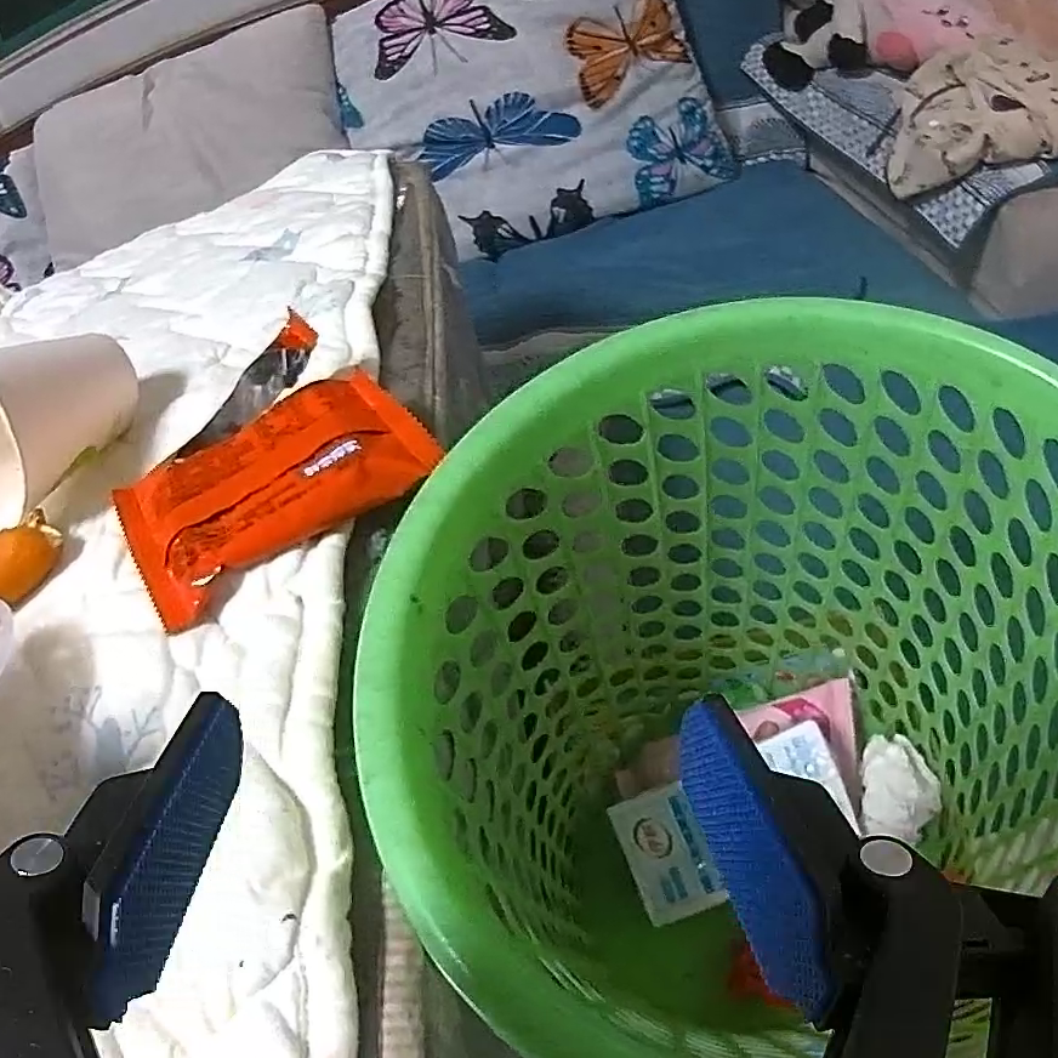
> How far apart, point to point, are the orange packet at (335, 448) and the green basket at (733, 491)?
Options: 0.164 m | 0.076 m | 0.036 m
0.164 m
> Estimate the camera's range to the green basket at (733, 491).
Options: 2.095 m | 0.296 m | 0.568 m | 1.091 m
0.296 m
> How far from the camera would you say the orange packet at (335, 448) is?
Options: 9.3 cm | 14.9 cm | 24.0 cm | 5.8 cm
24.0 cm
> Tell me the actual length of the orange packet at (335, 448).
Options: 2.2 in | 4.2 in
4.2 in
